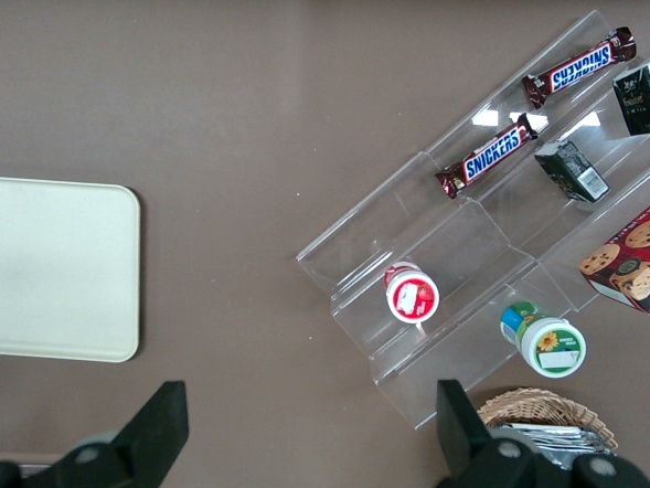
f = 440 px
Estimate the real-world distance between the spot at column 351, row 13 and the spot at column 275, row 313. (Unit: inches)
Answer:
16.5 in
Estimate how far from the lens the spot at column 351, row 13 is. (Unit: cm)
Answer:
56.5 cm
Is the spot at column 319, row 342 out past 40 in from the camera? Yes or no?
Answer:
no
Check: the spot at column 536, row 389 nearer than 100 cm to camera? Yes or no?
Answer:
yes
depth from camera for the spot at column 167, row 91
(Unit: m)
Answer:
0.599 m
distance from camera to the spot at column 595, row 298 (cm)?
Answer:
57.8 cm
